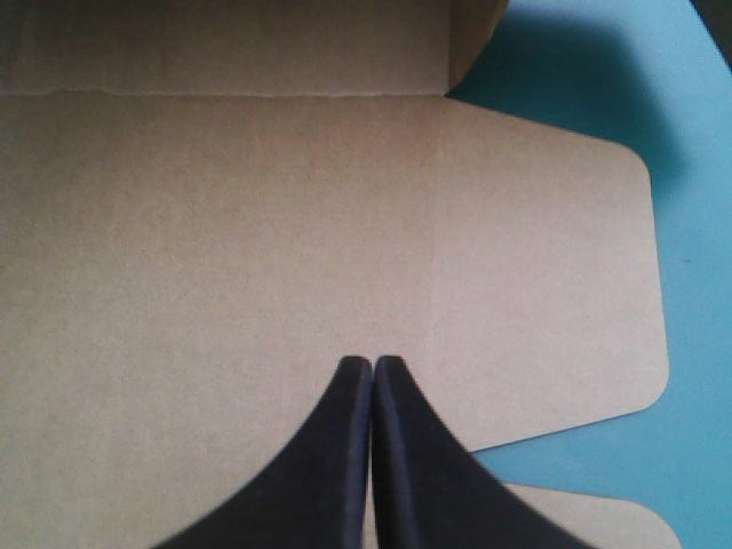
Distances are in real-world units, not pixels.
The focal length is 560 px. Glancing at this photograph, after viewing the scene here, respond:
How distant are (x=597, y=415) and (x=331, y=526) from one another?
16.0 cm

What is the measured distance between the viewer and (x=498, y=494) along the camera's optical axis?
0.072 metres

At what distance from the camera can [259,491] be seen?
71mm

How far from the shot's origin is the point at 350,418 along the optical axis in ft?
0.299

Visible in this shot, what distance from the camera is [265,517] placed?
6.4 centimetres

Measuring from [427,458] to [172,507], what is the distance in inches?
5.57

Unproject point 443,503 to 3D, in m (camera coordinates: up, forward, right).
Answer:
(-0.031, 0.068, 0.009)

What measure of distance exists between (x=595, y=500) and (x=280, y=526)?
16.1cm

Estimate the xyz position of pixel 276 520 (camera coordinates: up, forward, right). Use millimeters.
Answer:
(-30, 63, -10)

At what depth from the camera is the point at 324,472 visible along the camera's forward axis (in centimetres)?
7.6

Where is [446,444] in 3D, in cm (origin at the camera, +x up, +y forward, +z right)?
(-2.9, 8.5, 1.2)

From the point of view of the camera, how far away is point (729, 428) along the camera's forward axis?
0.193m

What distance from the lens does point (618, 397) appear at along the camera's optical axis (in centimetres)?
19.7

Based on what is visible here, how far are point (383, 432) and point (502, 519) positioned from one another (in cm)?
2.9

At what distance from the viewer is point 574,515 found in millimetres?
187

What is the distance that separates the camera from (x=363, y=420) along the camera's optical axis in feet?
0.302
